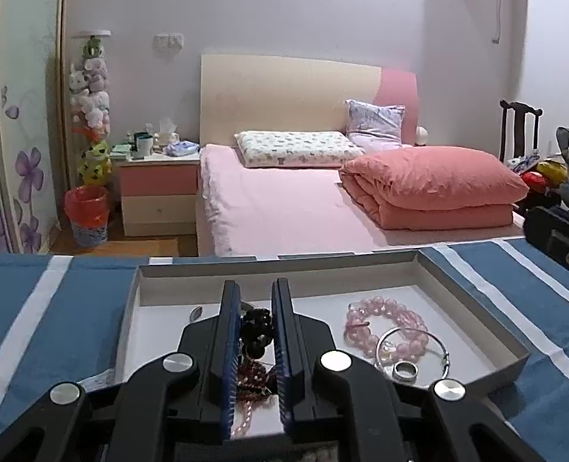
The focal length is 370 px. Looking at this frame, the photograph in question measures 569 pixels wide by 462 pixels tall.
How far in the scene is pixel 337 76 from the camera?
2.177 meters

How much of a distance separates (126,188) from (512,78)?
3.145 metres

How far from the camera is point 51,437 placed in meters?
0.049

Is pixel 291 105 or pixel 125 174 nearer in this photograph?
pixel 125 174

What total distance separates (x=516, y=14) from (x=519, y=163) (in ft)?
4.841

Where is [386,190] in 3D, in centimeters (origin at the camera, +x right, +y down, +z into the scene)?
(37.1, -14.0, 129.9)

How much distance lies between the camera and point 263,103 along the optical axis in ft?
6.985

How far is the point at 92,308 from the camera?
32.6 cm

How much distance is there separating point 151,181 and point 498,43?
9.550 ft

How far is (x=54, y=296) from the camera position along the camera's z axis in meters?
0.330

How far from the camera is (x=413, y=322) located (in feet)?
1.108

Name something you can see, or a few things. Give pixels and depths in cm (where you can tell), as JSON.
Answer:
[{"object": "pink bed", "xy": [287, 204], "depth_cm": 145.8}, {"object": "shallow white tray", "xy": [466, 341], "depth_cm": 32.2}, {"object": "pink bead bracelet", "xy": [388, 327]}, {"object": "silver bangle", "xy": [412, 348]}, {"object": "nightstand", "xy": [158, 192], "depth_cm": 192.0}]

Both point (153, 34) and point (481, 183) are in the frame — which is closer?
point (481, 183)

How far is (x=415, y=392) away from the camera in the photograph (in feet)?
0.243

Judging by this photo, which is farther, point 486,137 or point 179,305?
point 486,137

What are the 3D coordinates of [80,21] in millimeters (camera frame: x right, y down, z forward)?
(-1202, -1231, 1690)

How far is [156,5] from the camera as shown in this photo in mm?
1782

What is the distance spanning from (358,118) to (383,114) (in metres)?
0.186
